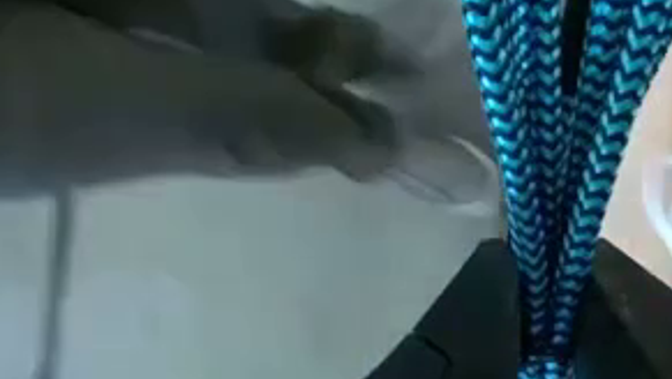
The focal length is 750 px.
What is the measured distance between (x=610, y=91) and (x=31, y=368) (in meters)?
2.11

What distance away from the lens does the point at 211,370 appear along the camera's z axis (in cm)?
163.0

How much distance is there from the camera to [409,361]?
0.228 ft

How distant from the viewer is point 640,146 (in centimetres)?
26.1

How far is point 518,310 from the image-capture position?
3.14 inches

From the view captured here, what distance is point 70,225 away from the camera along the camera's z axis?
1.91 metres

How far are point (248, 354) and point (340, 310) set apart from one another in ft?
0.85

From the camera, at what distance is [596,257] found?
92 millimetres

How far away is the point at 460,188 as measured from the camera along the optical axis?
1.20m

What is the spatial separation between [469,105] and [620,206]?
0.97 m

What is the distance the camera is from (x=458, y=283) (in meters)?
0.09

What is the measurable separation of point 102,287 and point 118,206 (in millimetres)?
196

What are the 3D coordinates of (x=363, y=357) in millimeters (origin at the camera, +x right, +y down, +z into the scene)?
(56, 297, 1366)

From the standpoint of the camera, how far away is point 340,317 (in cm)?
140.1

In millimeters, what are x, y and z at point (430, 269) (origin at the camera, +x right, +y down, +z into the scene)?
(164, 134, 1270)

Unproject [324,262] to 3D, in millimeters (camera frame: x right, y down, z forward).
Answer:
(-14, 133, 1424)

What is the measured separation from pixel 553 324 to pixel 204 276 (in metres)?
1.58

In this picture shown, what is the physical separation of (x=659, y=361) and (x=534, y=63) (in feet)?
0.11
